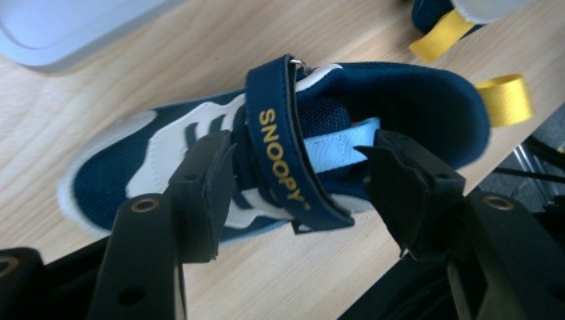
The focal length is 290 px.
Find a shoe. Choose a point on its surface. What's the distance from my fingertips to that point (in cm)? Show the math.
Where the fingertips would meet: at (295, 147), depth ≈ 10.8 cm
Shoe: at (304, 112), depth ≈ 14.5 cm
Ahead = object depth − fingertip depth = 14.5 − 10.8 = 3.7 cm
Right of the fingertips ≈ 0.6 cm
Down from the fingertips ≈ -1.9 cm
Total distance = √(ahead² + right² + down²) = √(3.7² + 0.6² + (-1.9)²) = 4.2 cm
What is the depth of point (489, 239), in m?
0.06
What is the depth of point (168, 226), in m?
0.07
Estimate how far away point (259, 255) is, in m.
0.20
